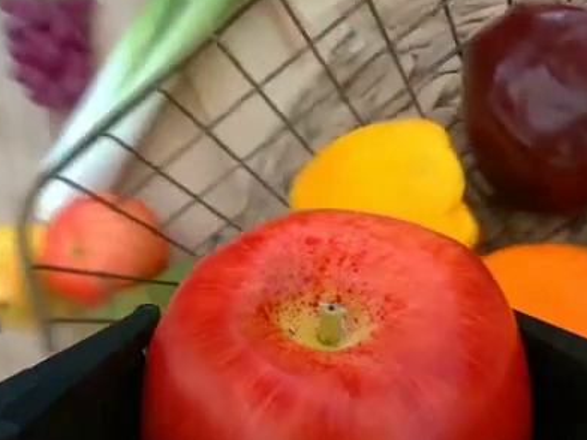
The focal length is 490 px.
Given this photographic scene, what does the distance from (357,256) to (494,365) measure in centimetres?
2.9

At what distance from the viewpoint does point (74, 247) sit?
0.913 feet

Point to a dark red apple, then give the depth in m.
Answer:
(574, 102), 0.180 m

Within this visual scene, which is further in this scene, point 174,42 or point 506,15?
point 174,42

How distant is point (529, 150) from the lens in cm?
18.7

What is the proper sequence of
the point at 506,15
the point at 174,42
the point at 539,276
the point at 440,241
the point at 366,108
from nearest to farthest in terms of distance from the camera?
1. the point at 440,241
2. the point at 539,276
3. the point at 506,15
4. the point at 366,108
5. the point at 174,42

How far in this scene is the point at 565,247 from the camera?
0.595 ft

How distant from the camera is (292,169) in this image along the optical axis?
30.2 cm

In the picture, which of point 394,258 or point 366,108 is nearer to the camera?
point 394,258

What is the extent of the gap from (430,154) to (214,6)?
0.700 ft

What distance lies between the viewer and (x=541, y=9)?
0.196 m

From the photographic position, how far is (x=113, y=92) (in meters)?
0.335

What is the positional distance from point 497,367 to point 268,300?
38mm

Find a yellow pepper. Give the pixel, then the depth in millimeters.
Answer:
(387, 177), 197 millimeters

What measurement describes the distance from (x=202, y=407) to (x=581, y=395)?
0.060 m

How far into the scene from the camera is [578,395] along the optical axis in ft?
0.255

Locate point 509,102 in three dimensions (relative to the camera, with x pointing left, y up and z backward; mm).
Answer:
(-84, 46, -192)

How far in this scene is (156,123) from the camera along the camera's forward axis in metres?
0.364

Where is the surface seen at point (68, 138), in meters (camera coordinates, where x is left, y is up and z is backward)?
(0.155, 0.056, -0.333)
